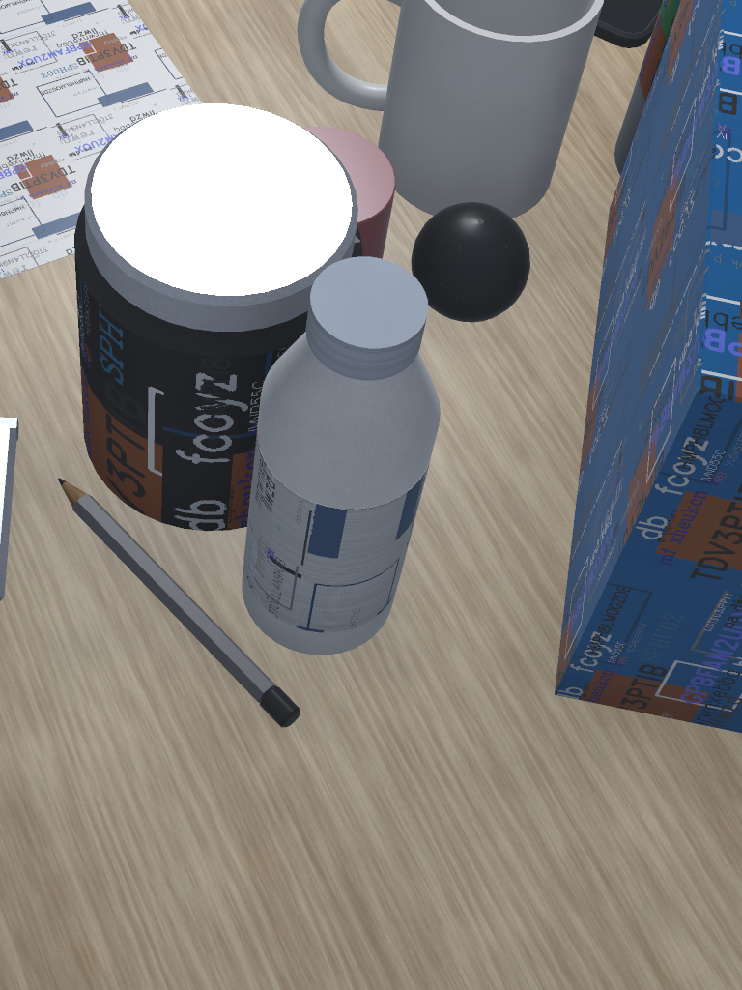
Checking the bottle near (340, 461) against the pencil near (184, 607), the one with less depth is the bottle.
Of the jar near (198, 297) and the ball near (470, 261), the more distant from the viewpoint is the ball.
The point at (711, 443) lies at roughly 0.399 meters from the camera.
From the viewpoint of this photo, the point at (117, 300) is 0.456 meters away.
